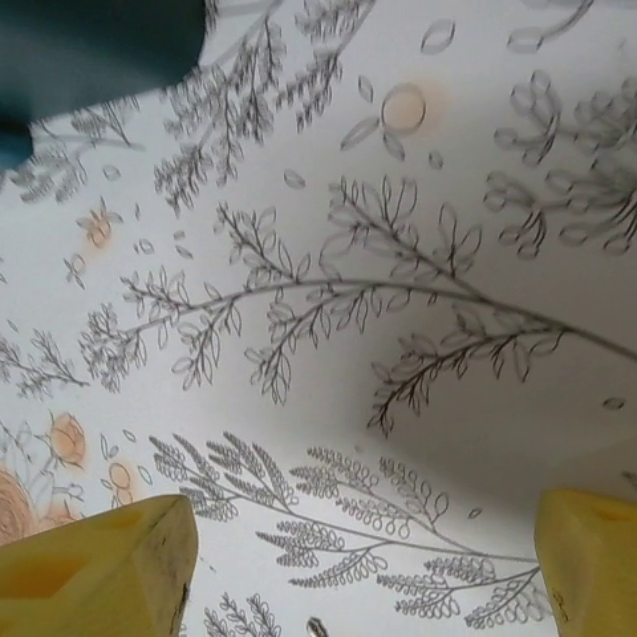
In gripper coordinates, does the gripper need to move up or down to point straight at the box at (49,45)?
up

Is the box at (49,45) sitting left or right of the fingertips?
left

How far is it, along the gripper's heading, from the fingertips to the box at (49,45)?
4.4 cm

